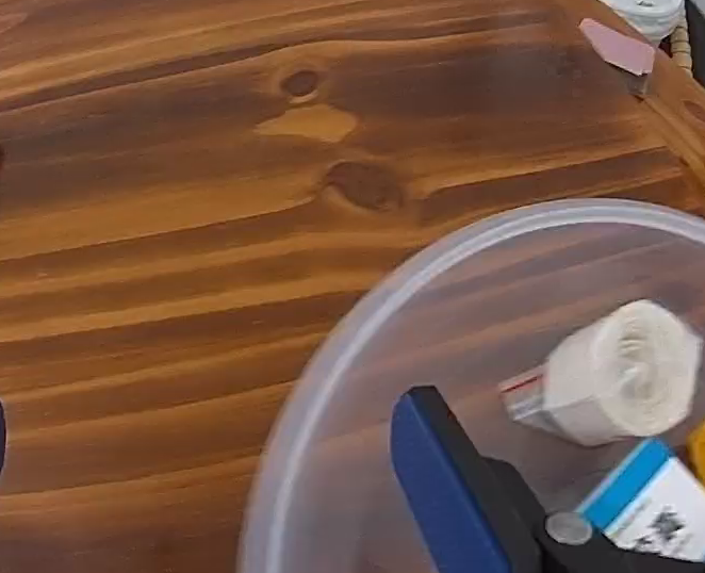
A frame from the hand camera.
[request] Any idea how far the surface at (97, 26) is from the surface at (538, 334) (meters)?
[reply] 0.258 m
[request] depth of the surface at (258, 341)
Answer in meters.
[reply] 0.218 m
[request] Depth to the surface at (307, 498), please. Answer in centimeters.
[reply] 16.4 cm
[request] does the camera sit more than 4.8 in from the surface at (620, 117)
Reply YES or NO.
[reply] YES
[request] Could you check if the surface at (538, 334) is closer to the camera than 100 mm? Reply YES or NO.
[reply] NO
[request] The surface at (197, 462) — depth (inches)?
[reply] 7.7 in
